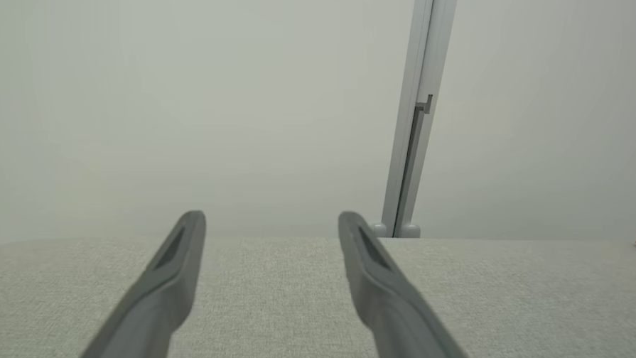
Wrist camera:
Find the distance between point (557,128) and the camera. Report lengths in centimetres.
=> Approximately 70.9 centimeters.
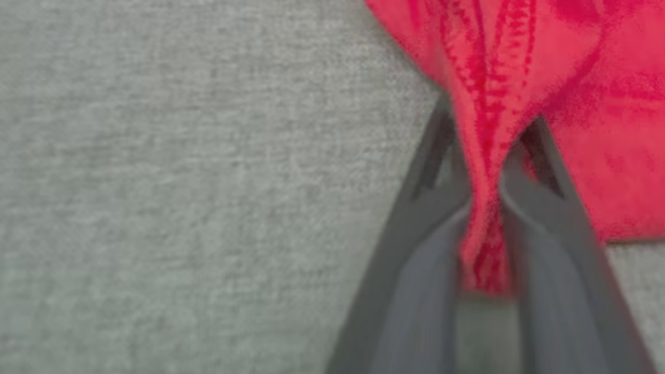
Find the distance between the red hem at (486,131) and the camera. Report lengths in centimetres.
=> Approximately 8.8 centimeters.
